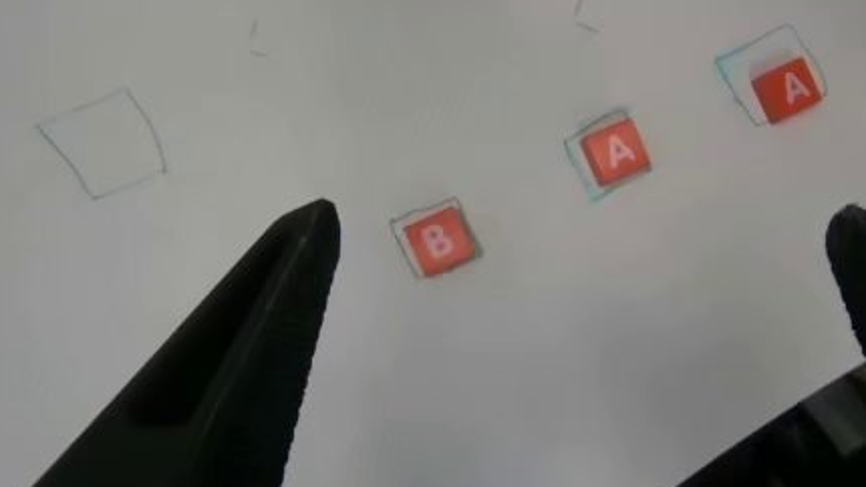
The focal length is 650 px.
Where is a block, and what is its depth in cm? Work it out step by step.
Location: (788, 91)
Endpoints: (760, 103), (812, 77)
Apparent span = sqrt((812 - 760)^2 + (103 - 77)^2) = 58 px
Physical span: about 3.3 cm
Distance from the camera = focal length * physical span / apparent span = 650 * 3.3 / 58 = 37.0 cm
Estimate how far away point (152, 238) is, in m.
0.347
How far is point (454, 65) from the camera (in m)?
0.373
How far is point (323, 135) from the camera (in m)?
0.361
